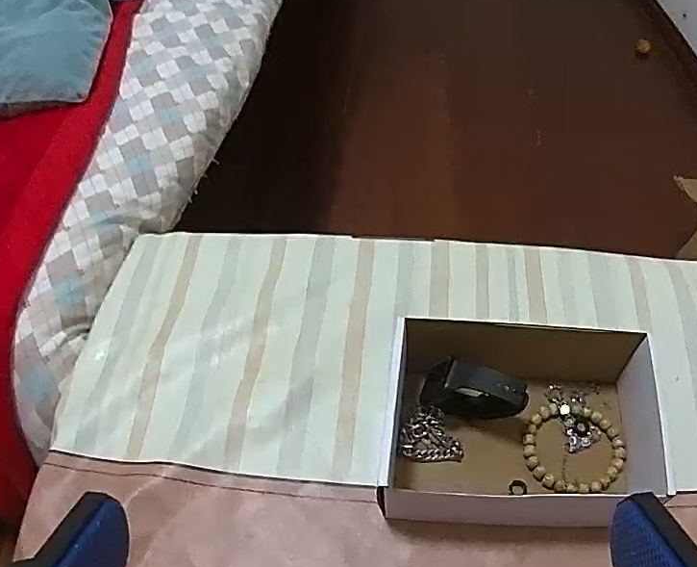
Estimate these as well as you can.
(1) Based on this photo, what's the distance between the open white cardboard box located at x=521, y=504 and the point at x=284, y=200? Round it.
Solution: 95 centimetres
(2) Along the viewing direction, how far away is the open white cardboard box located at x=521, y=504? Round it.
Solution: 32 centimetres
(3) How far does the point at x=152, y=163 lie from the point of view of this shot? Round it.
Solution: 60 centimetres
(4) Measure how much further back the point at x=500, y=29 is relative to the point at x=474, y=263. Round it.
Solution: 111 centimetres
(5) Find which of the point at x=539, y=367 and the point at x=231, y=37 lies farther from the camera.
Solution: The point at x=231, y=37
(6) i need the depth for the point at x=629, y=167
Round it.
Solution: 121 centimetres
